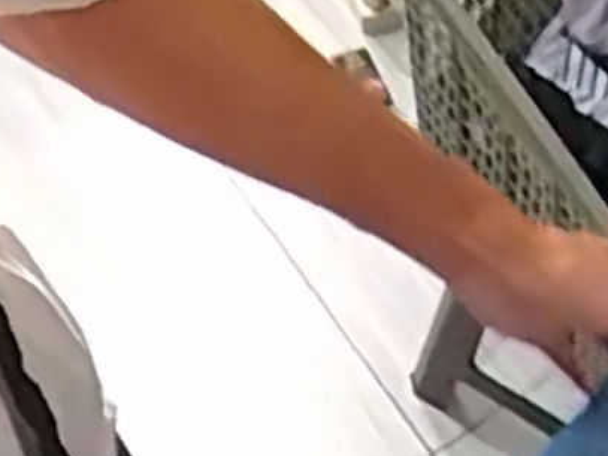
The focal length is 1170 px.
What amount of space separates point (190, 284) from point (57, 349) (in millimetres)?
1025

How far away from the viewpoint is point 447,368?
4.647ft

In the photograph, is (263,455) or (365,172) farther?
(263,455)

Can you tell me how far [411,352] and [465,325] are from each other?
0.266ft

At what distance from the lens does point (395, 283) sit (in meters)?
1.458

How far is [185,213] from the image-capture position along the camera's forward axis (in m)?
1.561

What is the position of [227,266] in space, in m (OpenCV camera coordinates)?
(-0.097, 0.050, 1.527)

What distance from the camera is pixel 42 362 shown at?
491 mm

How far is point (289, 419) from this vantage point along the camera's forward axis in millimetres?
1428

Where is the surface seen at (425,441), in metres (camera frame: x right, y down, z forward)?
(0.145, 0.256, 1.400)

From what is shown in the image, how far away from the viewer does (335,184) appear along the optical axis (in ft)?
1.711

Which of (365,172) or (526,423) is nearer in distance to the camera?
(365,172)

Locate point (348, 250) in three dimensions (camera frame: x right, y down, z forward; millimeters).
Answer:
(57, 28, 1489)

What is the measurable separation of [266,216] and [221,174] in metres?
0.094

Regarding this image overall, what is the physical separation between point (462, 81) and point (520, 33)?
0.176m

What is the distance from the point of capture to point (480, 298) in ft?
1.812

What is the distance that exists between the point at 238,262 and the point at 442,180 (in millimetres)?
1015

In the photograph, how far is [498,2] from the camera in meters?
1.000

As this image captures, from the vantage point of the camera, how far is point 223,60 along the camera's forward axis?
1.615ft

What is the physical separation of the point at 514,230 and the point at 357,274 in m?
0.955

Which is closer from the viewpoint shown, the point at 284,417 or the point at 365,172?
the point at 365,172
